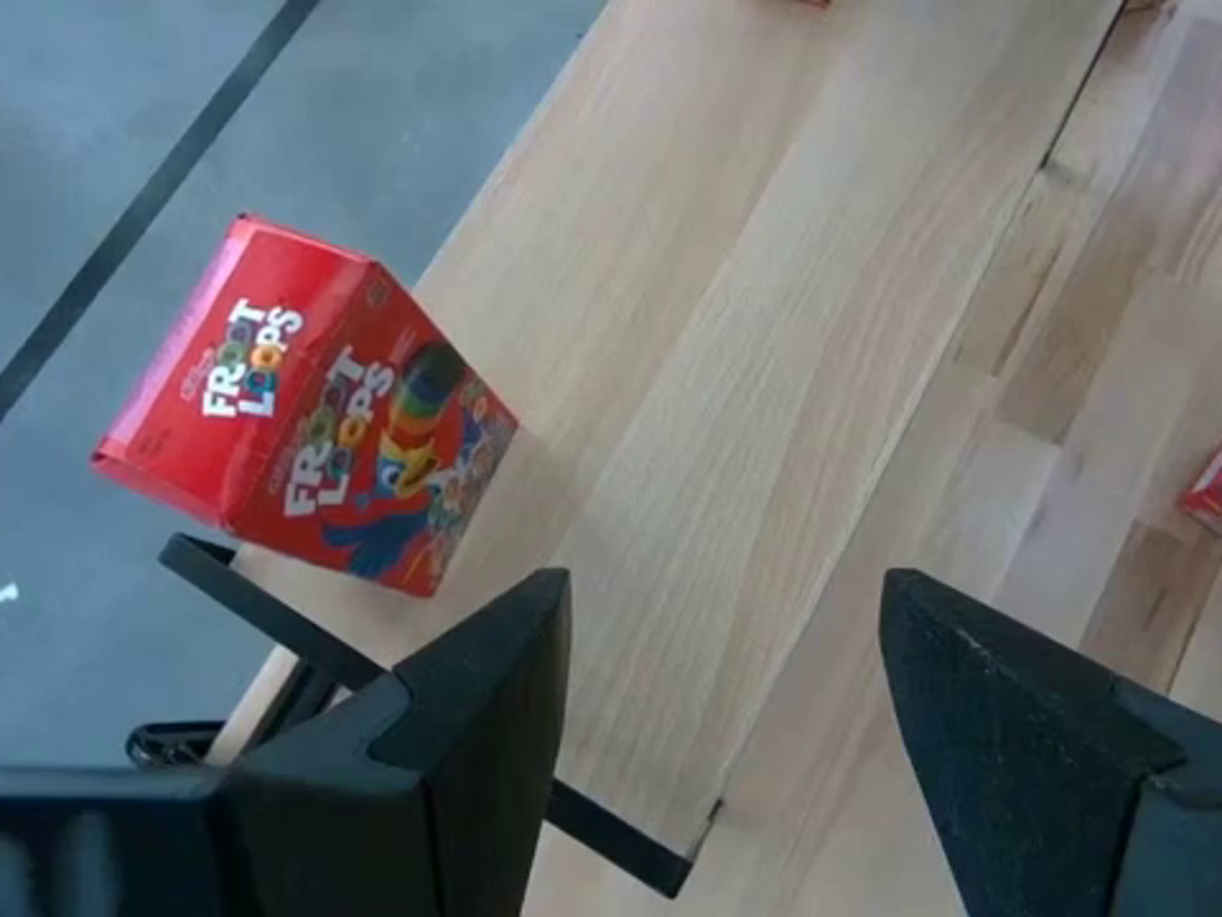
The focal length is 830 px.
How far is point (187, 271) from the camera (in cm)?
160.2
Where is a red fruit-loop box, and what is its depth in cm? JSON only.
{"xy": [314, 429], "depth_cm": 19.8}
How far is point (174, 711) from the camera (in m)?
1.335
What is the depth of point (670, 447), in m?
0.298
